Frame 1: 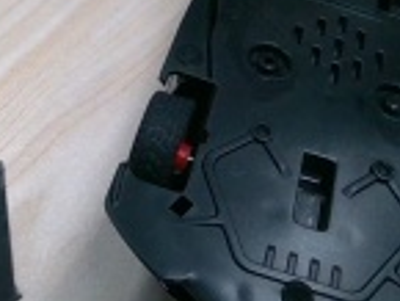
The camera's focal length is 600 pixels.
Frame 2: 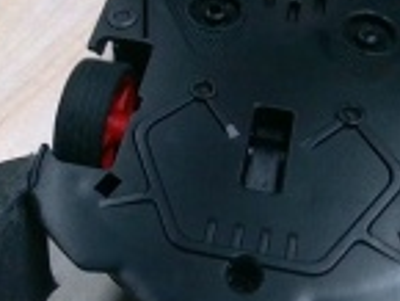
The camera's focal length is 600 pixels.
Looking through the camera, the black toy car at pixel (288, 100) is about 8.5 cm away.
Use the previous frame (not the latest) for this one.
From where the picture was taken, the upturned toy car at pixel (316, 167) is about 9.9 cm away.
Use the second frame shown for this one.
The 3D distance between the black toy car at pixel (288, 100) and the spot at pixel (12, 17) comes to 10.3 cm.
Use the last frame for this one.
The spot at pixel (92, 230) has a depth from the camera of 7.8 cm.
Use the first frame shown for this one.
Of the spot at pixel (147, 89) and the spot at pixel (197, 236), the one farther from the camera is the spot at pixel (147, 89).
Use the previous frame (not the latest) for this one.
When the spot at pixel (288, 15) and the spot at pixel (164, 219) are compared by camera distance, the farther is the spot at pixel (288, 15).
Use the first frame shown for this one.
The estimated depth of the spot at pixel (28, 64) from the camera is 16.9 cm.
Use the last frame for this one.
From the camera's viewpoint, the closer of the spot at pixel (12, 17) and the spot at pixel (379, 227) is the spot at pixel (379, 227).
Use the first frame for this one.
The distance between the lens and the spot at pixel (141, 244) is 8.9 cm.
